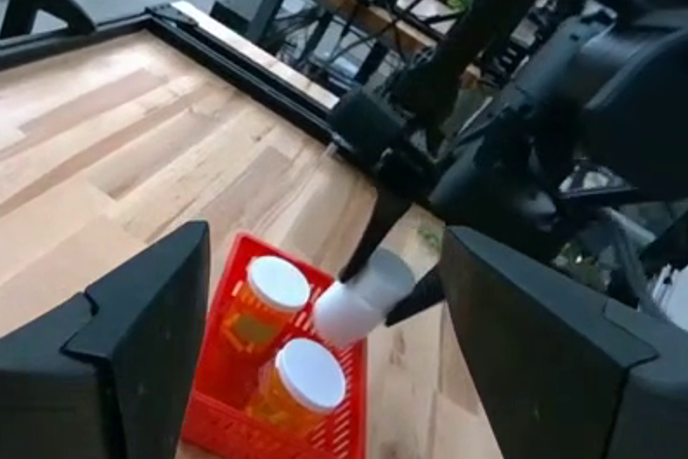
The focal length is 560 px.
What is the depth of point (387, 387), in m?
0.455
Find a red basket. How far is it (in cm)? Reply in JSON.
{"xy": [222, 430], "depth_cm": 31.6}
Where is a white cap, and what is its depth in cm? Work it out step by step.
Position in the image: (276, 281)
Opposite edges: (254, 259), (302, 307)
Apparent size = sqrt((302 - 254)^2 + (307 - 259)^2) = 68 px
Actual size: about 4.6 cm
Depth = focal length * actual size / apparent size = 560 * 4.6 / 68 = 37.9 cm
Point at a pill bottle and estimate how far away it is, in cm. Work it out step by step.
Position in the image: (300, 394)
Opposite edges: (281, 429), (322, 346)
Apparent size = sqrt((322 - 281)^2 + (429 - 346)^2) = 93 px
Actual size: about 5.3 cm
Depth = focal length * actual size / apparent size = 560 * 5.3 / 93 = 31.9 cm
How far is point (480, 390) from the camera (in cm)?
9.1
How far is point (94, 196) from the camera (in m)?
0.473
